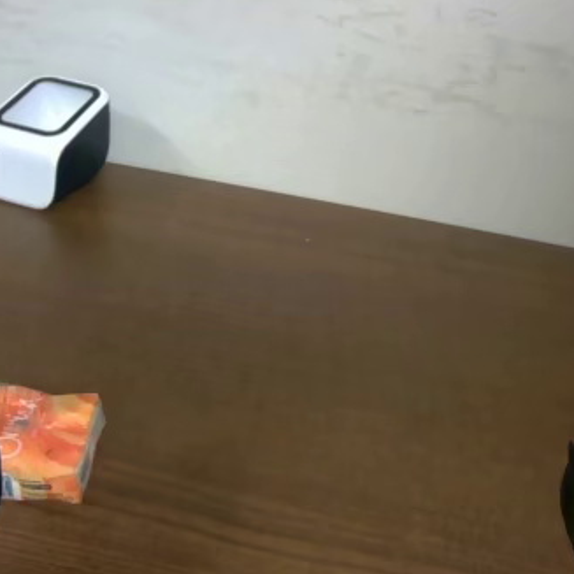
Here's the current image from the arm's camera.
### L/R offset to the packet located at (48, 425) from the tips?
(1) right by 10.7 cm (2) left by 10.7 cm
(2) left by 10.7 cm

### Still short of the packet located at (48, 425) after the jaws advance 34 cm straight ahead?
(1) Yes (2) No
(2) No

